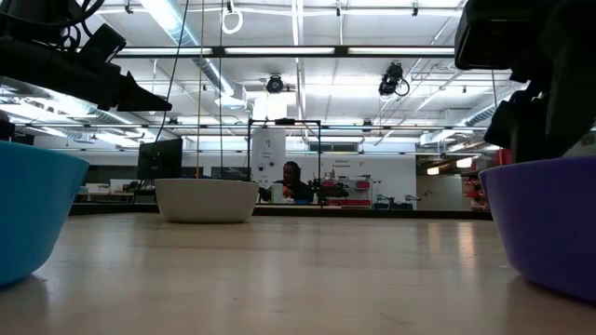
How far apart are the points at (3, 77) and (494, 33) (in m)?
0.569
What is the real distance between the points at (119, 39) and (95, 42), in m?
0.031
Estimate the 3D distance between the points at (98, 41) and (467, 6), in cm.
45.3
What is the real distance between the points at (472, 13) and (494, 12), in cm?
1.4
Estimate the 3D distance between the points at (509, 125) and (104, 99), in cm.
43.7
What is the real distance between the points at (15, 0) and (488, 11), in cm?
55.9
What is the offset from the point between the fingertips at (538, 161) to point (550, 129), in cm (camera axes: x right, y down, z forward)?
-0.8, -1.7, -1.8
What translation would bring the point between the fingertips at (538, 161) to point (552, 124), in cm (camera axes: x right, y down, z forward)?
-0.7, -2.0, -1.8
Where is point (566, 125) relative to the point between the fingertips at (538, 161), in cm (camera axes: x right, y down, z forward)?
-0.2, -1.9, -2.1
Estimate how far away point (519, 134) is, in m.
0.221
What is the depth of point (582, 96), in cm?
16.3
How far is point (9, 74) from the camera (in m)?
0.395
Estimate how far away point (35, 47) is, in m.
0.395
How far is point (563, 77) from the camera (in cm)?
16.9
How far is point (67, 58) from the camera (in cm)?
41.1
